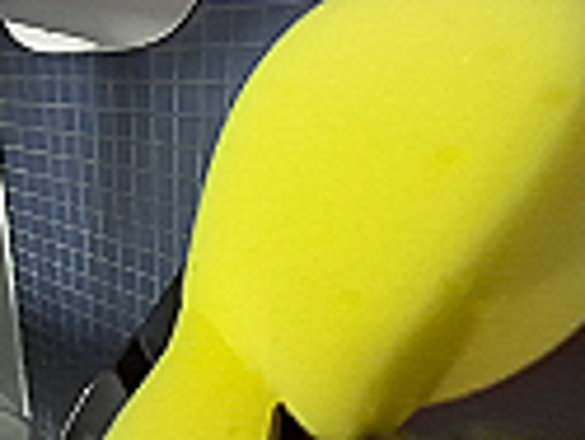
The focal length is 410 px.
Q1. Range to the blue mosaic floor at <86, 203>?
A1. Approx. 80 cm.

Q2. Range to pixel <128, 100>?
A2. Approx. 69 cm.

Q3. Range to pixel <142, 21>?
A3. Approx. 60 cm.

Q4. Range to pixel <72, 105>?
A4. Approx. 76 cm.

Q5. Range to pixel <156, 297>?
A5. Approx. 76 cm.

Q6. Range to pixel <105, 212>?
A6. Approx. 78 cm.

